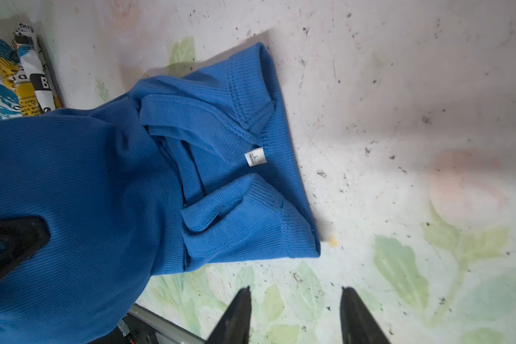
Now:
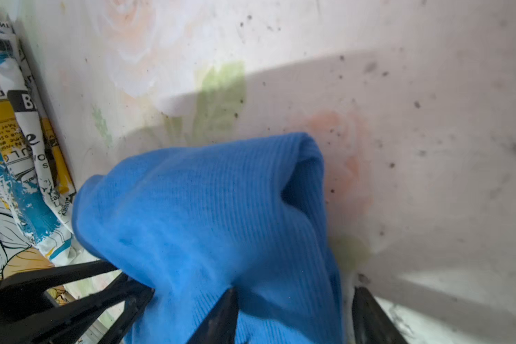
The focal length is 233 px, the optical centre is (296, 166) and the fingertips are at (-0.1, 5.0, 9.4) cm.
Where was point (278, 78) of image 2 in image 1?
[210, 43]
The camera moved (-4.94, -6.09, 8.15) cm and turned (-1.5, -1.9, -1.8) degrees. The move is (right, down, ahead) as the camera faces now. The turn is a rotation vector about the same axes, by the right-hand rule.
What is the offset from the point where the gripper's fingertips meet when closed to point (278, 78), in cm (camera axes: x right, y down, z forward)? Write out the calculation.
Match in image 1: (210, 43)
Lens distortion: small
Corrected for the turn = (210, 43) rotated by (1.5, 1.9, 1.8) degrees = (222, 34)
Disparity in x = 222 - 278 = -56 px
Pixels from centre = 222 - 296 = -74 px
Depth = (focal length * move right - pixels from centre * move ahead) / disparity = (233 * (-4.94) - (-74) * 8.15) / (-56) = (-1151.02 - (-603.1)) / (-56) = -547.92 / (-56) = 9.8 cm
Right of the camera: about -0.8 cm
Down from the camera: about -3.5 cm
Offset = (right, down, depth) - fingertips = (-0.8, -3.5, 9.8) - (-0.1, 5.0, 9.4) = (-0.7, -8.5, 0.4) cm
Between the fingers? no
